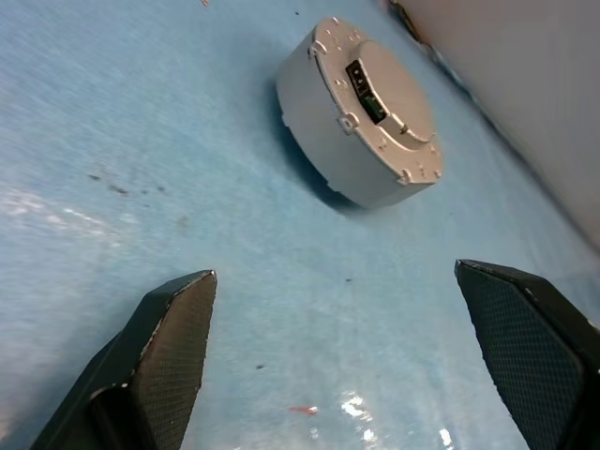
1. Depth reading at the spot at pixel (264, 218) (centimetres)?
14
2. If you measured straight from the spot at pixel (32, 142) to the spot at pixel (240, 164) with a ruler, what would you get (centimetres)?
7
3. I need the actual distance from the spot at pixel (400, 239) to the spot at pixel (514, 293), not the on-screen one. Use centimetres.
14
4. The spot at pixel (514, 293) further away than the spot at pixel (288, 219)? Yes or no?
no
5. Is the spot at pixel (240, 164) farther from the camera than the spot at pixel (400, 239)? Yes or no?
no
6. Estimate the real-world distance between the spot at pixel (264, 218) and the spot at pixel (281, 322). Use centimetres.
4
